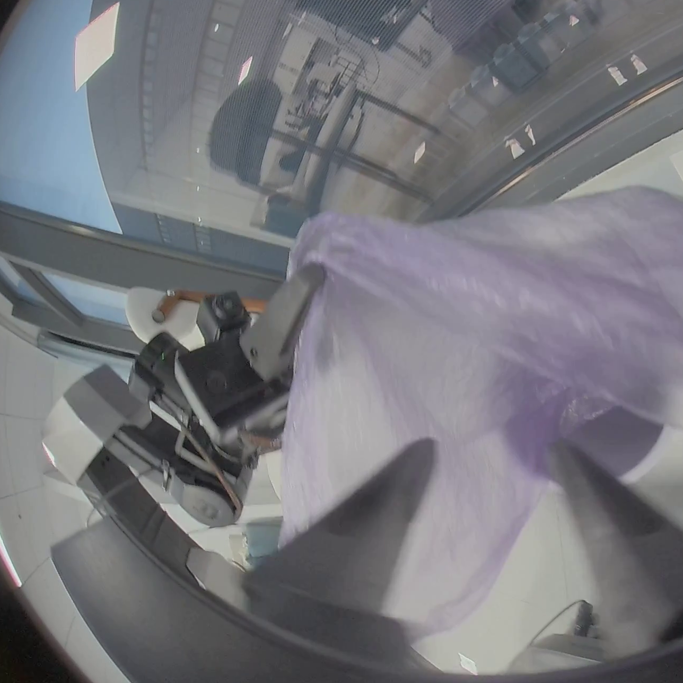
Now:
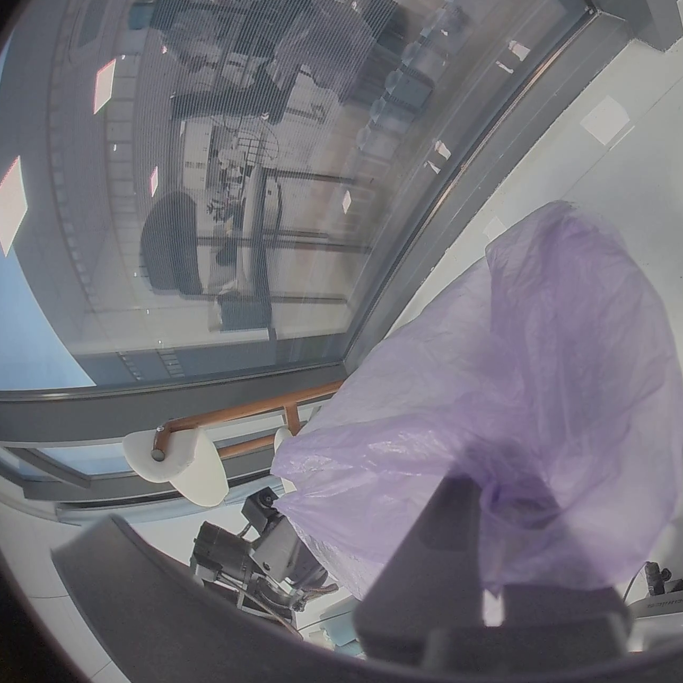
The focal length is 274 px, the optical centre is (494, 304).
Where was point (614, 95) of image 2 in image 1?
out of view
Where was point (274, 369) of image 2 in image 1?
hidden
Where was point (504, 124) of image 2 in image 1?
[599, 130]
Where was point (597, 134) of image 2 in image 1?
out of view
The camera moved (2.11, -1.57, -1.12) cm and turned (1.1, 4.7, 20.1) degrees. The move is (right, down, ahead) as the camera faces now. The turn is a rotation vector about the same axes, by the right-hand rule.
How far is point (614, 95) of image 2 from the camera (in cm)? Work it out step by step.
Match in image 1: out of view, so can't triangulate
Depth by eye ≈ 42.5 cm
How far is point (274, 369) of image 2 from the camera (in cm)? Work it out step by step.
Match in image 1: hidden, so can't triangulate
Depth by eye ≈ 82.3 cm
